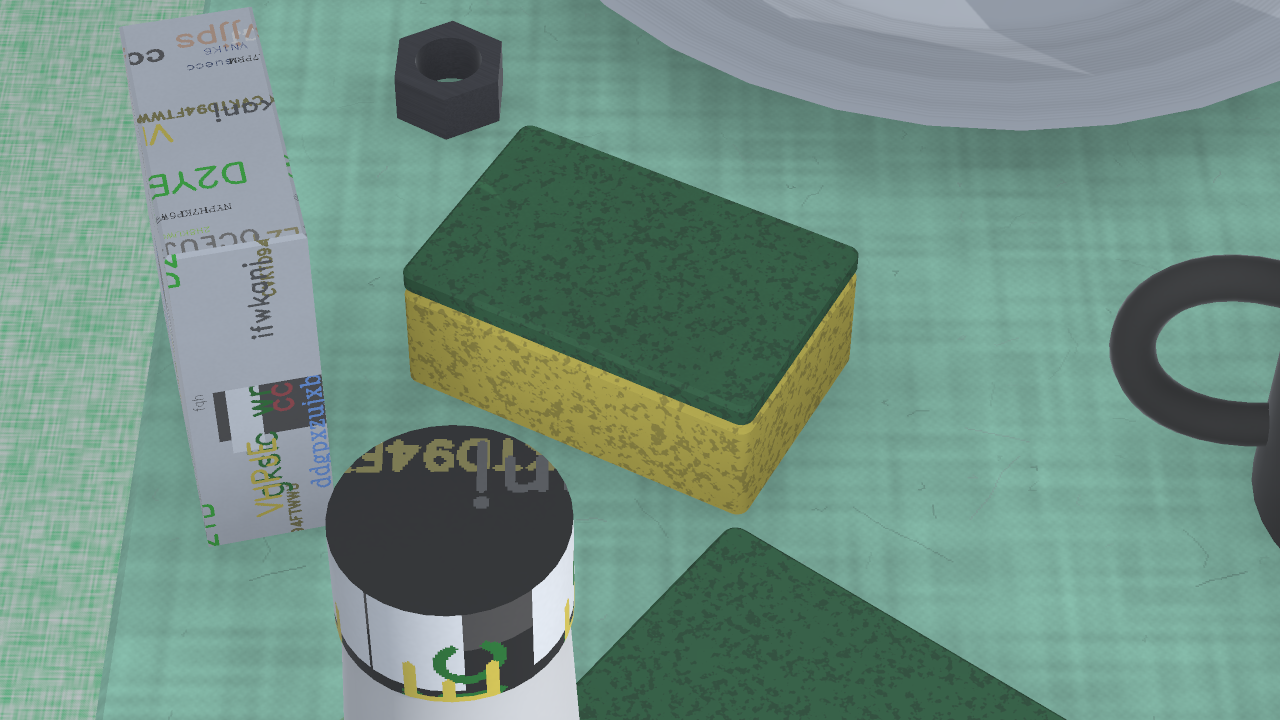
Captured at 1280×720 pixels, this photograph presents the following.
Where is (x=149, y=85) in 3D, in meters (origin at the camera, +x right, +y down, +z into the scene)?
(-0.102, -0.057, 0.623)

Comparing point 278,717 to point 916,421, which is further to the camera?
point 916,421

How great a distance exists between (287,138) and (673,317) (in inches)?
5.48

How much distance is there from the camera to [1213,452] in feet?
2.22

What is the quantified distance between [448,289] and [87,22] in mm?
1357

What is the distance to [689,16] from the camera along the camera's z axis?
0.75 meters

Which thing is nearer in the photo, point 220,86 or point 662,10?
point 220,86

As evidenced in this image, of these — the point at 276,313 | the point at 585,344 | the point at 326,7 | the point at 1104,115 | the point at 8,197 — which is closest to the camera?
the point at 276,313

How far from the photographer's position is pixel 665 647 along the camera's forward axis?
23.54 inches

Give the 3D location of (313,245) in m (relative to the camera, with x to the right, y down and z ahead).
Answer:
(-0.078, -0.027, 0.719)

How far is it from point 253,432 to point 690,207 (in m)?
0.11

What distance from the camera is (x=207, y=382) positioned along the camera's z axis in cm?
61.7

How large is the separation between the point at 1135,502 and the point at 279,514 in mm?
189

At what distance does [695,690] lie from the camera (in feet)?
1.94

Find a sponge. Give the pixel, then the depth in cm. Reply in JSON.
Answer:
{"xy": [631, 316], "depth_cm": 65.3}

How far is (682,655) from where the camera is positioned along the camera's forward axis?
1.957ft

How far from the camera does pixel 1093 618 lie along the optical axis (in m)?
0.64

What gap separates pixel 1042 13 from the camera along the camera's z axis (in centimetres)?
77.2
